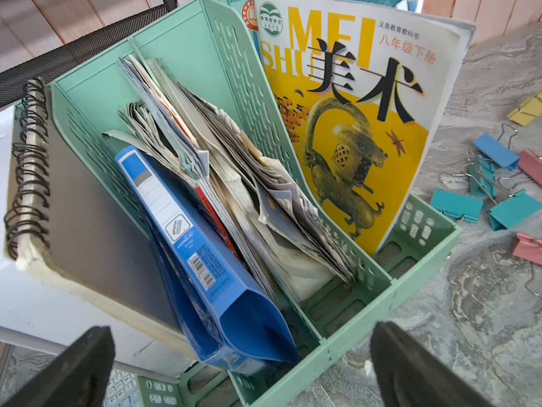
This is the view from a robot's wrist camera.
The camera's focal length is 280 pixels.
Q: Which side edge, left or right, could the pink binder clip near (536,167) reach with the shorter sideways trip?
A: Right.
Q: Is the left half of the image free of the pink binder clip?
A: Yes.
